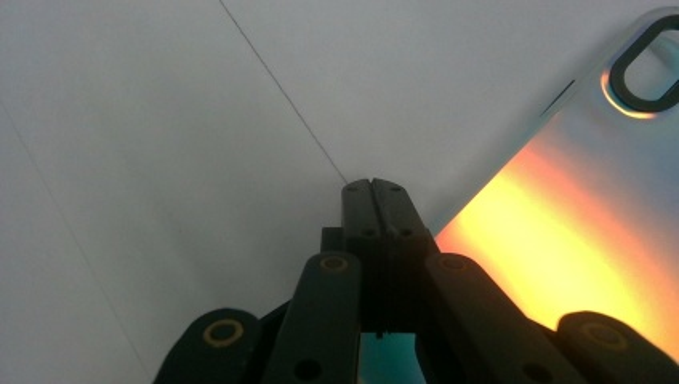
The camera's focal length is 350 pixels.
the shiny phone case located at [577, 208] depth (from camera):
10.7 centimetres
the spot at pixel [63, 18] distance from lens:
13.2 centimetres
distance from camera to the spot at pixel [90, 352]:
11.9 centimetres
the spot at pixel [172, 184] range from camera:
12.2 centimetres
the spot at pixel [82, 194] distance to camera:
12.5 centimetres
